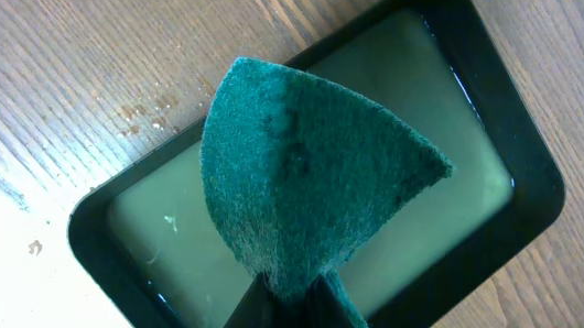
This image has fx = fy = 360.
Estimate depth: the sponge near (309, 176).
8.3 centimeters

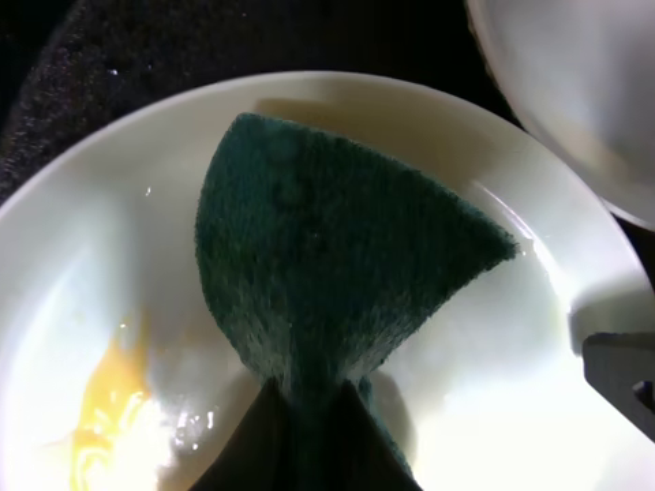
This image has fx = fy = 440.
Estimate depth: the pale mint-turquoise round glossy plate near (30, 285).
9.9 centimeters

